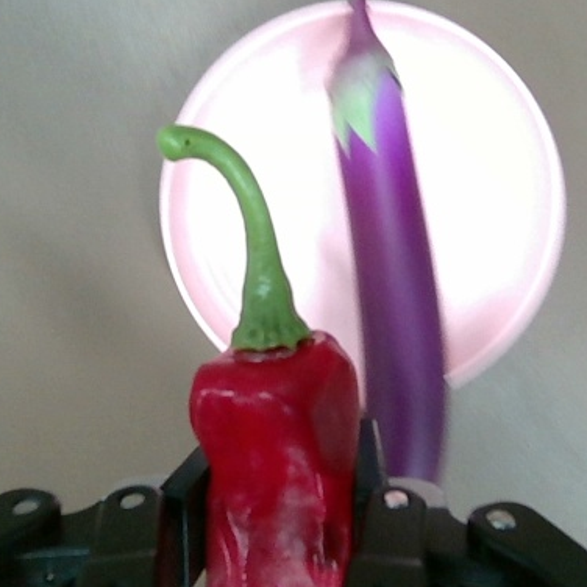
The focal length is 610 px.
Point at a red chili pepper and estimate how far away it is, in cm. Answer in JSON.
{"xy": [275, 405], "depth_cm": 12.1}
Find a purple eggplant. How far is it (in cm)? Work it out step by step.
Pixel: (397, 288)
Edge pixels: (353, 242), (426, 233)
Apparent size = √((426 - 353)² + (242 - 233)²) = 74 px
Physical size ≈ 3.3 cm
Distance = focal length × physical size / apparent size = 610 × 3.3 / 74 = 27.2 cm
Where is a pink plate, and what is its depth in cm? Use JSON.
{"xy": [484, 147], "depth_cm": 31.7}
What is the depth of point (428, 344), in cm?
27.4
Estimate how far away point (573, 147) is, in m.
0.330
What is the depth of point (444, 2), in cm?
31.3
